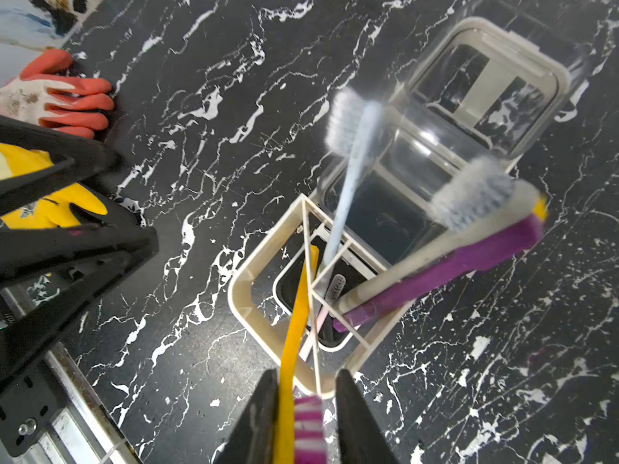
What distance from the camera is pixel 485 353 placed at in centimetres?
22.2

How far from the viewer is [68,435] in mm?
256

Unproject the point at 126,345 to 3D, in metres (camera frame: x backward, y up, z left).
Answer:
(-0.265, -0.109, 0.189)

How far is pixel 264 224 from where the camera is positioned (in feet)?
0.877

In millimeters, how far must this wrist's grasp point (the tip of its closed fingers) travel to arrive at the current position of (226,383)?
189

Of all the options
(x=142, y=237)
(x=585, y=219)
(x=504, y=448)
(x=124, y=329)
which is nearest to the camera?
(x=142, y=237)

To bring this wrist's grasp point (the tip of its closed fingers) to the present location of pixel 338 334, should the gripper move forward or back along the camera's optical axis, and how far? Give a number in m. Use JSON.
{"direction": "forward", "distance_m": 0.144}

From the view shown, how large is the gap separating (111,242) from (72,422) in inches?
11.52

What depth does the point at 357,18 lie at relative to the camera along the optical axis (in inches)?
11.60

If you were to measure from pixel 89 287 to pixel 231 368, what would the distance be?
184 mm

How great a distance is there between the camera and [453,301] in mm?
232

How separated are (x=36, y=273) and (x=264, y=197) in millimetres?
204

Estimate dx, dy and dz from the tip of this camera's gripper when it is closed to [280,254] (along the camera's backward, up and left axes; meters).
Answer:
(-0.162, 0.031, 0.029)

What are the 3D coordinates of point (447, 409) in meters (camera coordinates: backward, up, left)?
(-0.218, -0.139, -0.116)

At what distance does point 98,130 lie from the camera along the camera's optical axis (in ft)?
1.032

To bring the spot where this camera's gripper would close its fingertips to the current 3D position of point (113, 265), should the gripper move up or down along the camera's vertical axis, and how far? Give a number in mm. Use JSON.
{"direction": "up", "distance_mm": 40}

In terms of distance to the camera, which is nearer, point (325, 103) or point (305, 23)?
point (325, 103)

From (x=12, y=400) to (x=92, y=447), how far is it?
0.317 ft

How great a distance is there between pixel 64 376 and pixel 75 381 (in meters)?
0.014

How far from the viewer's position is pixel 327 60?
0.290 meters

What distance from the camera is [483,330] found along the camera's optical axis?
225 millimetres

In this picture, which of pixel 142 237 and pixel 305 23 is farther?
pixel 305 23

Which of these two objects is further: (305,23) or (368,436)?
(305,23)

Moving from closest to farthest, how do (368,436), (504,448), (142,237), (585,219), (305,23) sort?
(368,436)
(142,237)
(504,448)
(585,219)
(305,23)

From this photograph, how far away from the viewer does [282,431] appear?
77 mm

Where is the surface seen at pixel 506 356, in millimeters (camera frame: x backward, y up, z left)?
(-219, -97, -166)

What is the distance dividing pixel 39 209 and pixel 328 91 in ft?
1.080
